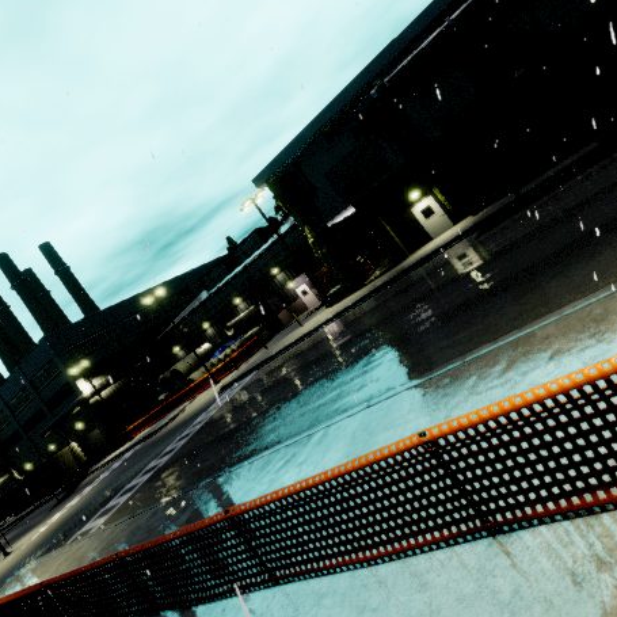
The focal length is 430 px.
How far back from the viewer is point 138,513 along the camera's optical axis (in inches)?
563

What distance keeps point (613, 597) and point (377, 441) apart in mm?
4513

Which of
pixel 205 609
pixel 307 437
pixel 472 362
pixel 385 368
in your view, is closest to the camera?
pixel 205 609

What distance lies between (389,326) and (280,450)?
6.96 meters

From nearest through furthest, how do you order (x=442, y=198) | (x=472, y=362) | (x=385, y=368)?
1. (x=472, y=362)
2. (x=385, y=368)
3. (x=442, y=198)

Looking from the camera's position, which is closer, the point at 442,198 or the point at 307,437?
the point at 307,437

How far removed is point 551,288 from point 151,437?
35670 mm

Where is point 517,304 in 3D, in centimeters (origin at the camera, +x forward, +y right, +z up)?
(982, 451, 14)

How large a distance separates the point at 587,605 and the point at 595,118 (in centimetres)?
1860

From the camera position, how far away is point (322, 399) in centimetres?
1327

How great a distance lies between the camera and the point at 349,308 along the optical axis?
2629 cm

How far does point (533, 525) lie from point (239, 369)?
33.1m

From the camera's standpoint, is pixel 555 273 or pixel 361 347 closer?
pixel 555 273

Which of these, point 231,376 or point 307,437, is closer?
point 307,437

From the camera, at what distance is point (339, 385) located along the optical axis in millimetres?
13317

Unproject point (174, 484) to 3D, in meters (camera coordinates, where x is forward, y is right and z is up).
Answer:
(16.04, -4.92, -6.32)

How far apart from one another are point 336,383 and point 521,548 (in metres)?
9.78

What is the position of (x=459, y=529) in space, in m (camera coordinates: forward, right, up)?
(4.49, 1.42, -2.10)

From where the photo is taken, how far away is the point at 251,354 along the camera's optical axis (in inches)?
1583

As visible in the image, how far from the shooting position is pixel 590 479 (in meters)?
4.21

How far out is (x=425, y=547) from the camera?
4.80 meters

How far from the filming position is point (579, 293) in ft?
27.3

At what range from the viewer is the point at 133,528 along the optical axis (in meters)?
13.2
